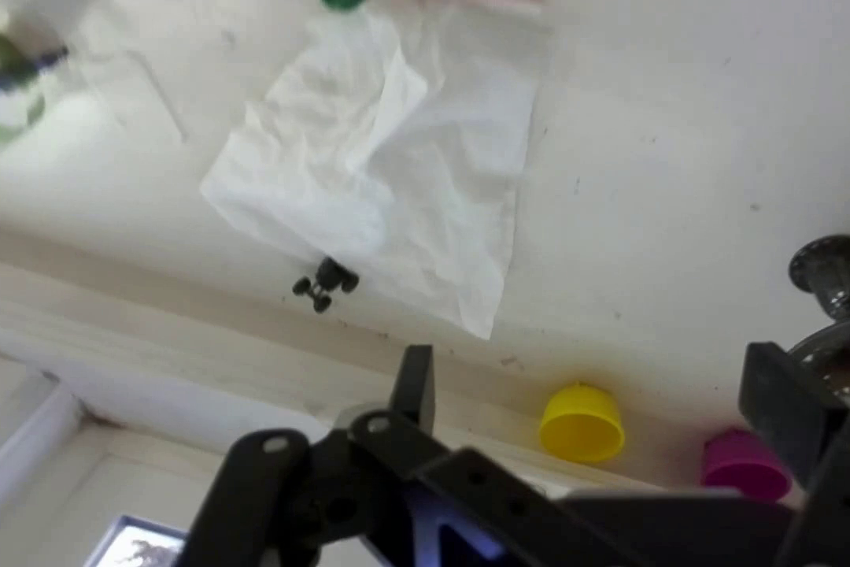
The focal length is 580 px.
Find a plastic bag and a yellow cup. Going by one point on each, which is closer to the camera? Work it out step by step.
Plastic bag: pixel (369, 164), depth ≈ 29.2 cm
Yellow cup: pixel (582, 435), depth ≈ 41.9 cm
Comparison: 29.2 < 41.9
Closer: plastic bag
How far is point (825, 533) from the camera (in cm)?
7.6
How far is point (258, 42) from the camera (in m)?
0.29
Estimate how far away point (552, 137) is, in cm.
29.3
